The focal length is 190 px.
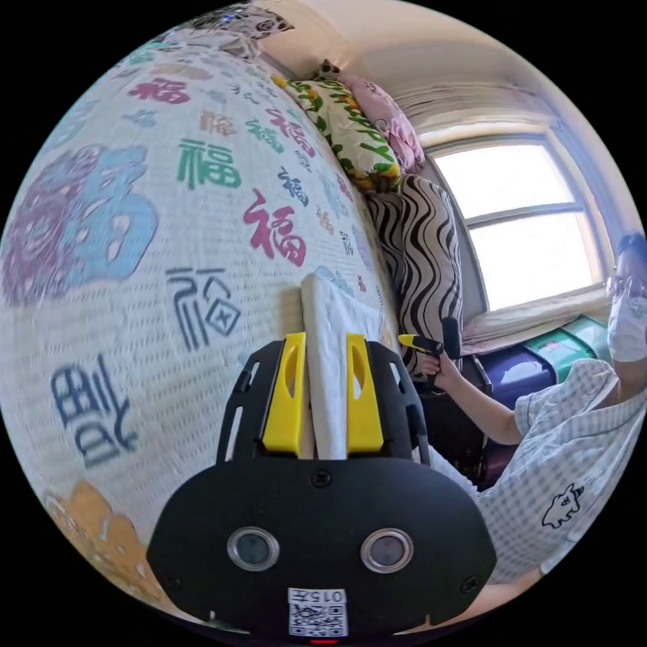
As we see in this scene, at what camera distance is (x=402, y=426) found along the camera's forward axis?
0.214ft

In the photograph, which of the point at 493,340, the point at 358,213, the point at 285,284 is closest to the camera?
the point at 285,284

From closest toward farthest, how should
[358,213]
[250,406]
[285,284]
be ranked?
1. [250,406]
2. [285,284]
3. [358,213]

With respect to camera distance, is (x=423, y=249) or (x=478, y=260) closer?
(x=423, y=249)

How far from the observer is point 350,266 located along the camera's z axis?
16.33 inches

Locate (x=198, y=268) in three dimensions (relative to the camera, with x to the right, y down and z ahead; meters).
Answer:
(-0.109, -0.052, 0.135)

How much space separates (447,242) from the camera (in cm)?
66.1

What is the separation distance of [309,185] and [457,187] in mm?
1431

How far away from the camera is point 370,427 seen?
6.6 centimetres

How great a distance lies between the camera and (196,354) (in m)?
0.126

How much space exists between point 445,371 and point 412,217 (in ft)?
2.102

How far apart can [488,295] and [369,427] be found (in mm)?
1493

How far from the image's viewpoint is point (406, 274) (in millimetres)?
718

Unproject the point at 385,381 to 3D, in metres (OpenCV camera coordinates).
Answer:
(0.028, 0.024, 0.085)

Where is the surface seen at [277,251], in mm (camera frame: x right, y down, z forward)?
(-61, -99, 220)

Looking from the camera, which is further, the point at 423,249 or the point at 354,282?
the point at 423,249

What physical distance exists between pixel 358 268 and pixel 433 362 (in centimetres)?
30.7

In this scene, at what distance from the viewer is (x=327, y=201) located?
15.50 inches

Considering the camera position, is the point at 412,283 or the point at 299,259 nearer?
the point at 299,259

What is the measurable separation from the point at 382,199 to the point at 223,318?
3.406ft

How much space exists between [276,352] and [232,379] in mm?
76

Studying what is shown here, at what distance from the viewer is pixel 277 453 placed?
0.198 ft

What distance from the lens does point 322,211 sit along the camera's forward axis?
1.150 feet
